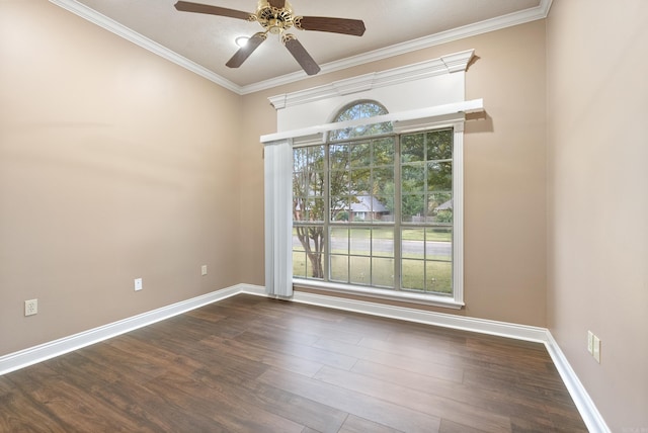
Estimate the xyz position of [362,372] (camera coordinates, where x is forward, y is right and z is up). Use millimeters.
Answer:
(2018, 283, -1136)

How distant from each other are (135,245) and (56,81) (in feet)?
5.02

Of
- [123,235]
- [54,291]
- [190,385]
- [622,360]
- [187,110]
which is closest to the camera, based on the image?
[622,360]

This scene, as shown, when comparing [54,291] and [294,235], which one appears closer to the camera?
[54,291]

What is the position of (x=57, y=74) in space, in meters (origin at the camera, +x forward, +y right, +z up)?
(2.28, -2.19, 1.17)

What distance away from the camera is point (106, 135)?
260 centimetres

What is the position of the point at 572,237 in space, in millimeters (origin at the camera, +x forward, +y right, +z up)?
(1848, 1653, -138)

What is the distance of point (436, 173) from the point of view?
295cm

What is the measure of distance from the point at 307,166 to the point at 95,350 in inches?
112

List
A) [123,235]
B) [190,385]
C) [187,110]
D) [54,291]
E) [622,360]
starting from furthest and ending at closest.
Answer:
1. [187,110]
2. [123,235]
3. [54,291]
4. [190,385]
5. [622,360]

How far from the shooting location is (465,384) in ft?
6.10

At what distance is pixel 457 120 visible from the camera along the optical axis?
2699 mm

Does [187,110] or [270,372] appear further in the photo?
[187,110]

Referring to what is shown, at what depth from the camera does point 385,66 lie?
3.08m

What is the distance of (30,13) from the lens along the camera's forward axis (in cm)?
213

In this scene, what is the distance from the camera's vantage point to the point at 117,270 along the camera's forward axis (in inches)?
106

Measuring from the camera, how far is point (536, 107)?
245 cm

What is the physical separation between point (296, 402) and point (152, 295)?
84.1 inches

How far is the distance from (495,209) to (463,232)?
1.14 feet

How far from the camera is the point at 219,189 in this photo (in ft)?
12.3

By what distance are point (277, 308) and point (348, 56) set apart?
3082 millimetres

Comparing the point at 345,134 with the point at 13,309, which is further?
the point at 345,134

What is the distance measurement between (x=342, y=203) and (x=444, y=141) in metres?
1.34
